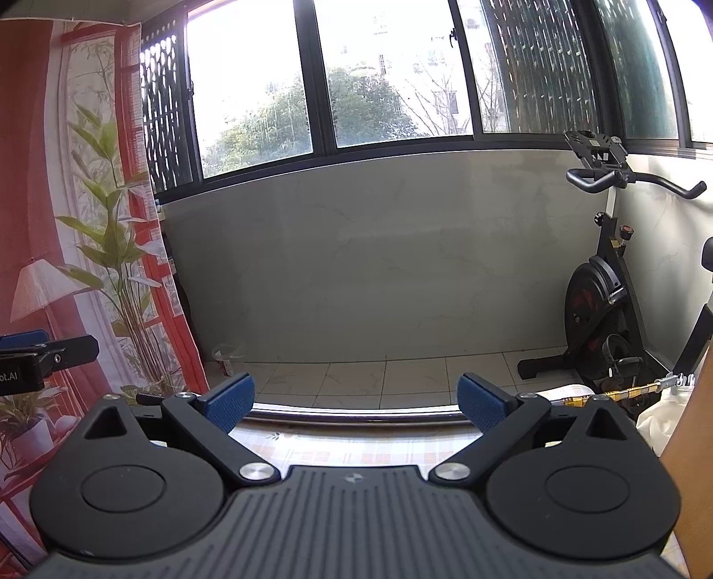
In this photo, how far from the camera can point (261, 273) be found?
163.3cm

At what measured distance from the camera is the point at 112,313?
2.679ft

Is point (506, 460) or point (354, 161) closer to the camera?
point (506, 460)

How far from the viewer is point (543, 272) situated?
1374mm

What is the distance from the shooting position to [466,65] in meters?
1.22

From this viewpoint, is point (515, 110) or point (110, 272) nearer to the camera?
point (110, 272)

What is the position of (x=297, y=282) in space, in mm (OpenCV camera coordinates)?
(-276, -59, 1617)

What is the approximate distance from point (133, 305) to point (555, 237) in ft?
5.57

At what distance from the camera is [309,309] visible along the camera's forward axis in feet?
5.43

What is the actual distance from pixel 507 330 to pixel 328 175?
112.2cm

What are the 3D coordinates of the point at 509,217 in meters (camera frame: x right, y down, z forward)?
(0.678, -0.338, 1.326)

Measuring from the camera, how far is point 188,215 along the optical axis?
1.59 metres

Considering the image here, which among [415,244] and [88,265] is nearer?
[88,265]

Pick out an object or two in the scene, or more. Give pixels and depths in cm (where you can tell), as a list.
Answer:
- checked tablecloth [357,445]: 54.3 cm
- metal rod [357,416]: 58.2 cm
- red printed curtain [54,222]
- exercise bike [597,294]: 100.1 cm

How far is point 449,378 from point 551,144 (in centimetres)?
118.9

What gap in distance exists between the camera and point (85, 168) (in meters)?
0.69

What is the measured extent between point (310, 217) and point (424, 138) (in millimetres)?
652

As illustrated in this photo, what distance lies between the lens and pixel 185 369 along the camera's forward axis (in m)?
1.07
